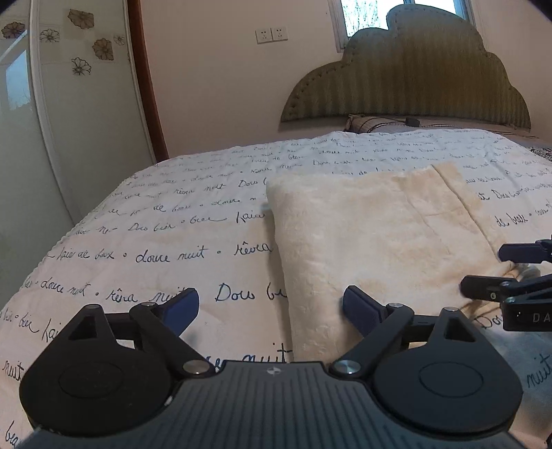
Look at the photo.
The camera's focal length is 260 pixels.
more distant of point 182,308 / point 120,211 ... point 120,211
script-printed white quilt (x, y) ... 155,221
